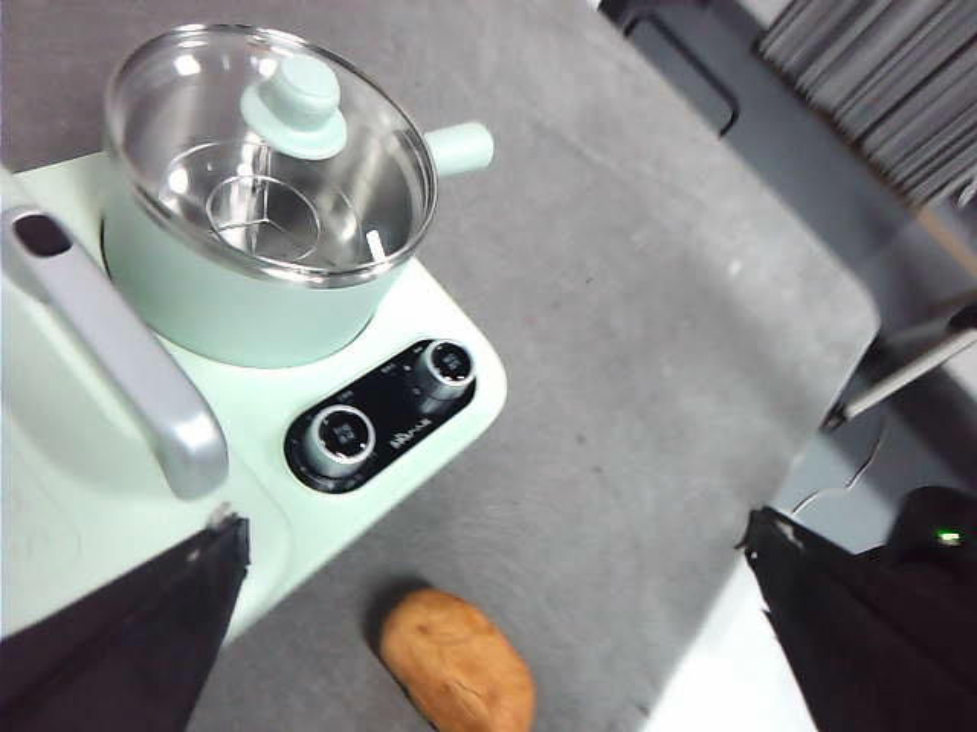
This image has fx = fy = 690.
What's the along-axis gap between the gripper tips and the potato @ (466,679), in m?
0.169

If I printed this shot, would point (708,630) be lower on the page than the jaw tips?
yes

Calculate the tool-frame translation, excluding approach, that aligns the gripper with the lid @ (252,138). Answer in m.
0.117 to the left, then 0.057 up

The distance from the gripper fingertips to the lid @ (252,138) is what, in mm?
270

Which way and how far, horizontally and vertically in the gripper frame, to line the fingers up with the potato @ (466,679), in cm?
1.8 to the left, then 20.1 down

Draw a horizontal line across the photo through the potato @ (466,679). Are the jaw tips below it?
no

